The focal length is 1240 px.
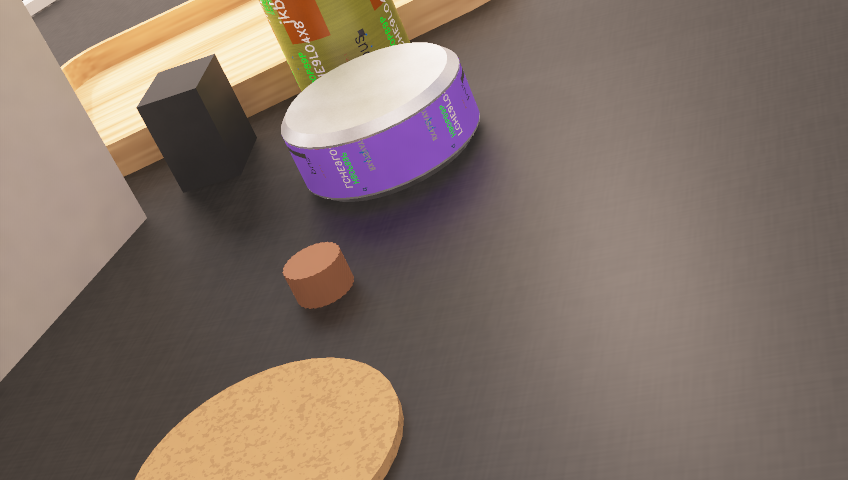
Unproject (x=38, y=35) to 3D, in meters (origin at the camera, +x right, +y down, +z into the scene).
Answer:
(-0.173, -0.092, 0.557)

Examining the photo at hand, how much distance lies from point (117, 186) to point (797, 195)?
0.322 meters

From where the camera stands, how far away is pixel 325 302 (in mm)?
473

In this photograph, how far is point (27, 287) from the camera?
539mm

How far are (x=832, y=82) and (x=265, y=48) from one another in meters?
0.374

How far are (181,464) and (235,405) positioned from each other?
0.029m

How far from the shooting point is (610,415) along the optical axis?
0.362 metres

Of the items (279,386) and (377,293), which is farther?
(377,293)

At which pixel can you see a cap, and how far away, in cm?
(318,275), 46.8 cm

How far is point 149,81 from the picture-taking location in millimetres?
776

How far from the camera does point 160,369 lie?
18.93 inches

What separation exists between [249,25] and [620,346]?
47.5 centimetres

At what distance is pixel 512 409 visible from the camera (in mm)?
381

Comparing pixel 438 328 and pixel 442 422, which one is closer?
pixel 442 422

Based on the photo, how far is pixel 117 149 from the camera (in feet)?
2.158

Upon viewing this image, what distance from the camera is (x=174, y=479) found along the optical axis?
1.343 ft

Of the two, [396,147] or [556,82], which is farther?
[556,82]

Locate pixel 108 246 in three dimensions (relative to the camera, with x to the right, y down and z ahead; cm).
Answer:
(-14.8, 0.3, 58.3)
